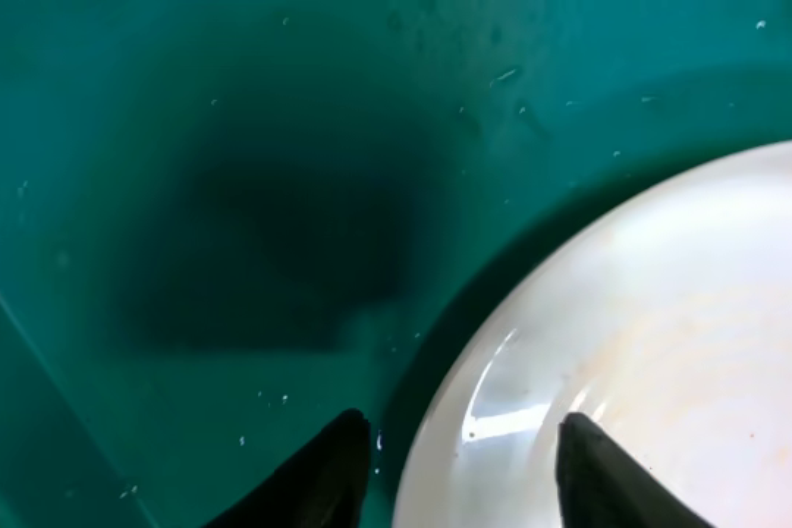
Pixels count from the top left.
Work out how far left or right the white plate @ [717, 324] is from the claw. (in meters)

About 0.065 m to the right, I think.

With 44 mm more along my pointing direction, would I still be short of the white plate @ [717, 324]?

No

